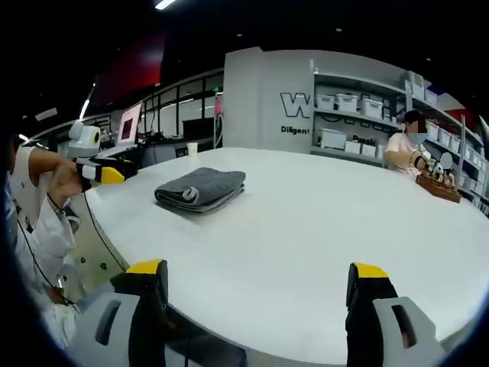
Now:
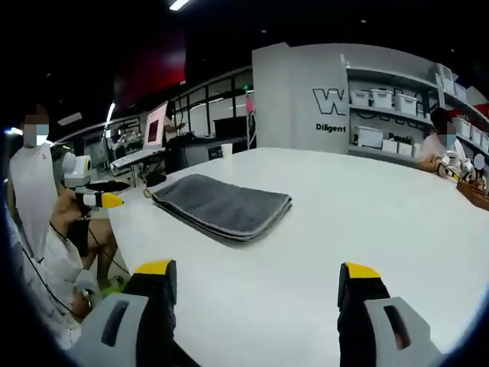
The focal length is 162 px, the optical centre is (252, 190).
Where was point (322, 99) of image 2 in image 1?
[288, 103]
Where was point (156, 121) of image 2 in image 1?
[130, 120]
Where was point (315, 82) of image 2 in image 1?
[282, 87]
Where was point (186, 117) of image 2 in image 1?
[156, 117]
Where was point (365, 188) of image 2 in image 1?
[314, 178]
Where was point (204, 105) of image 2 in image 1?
[174, 105]
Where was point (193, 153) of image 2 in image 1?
[161, 152]
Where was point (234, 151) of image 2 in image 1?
[199, 150]
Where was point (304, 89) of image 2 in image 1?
[272, 93]
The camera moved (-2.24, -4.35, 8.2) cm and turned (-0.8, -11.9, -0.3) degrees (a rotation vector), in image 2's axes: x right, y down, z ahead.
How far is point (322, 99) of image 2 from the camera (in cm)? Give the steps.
Same point in image 1: (288, 103)
Lens distortion: too large to triangulate
Depth by eye ≈ 224.5 cm
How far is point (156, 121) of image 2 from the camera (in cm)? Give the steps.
Same point in image 1: (130, 120)
Lens distortion: too large to triangulate
Depth by eye ≈ 71.3 cm
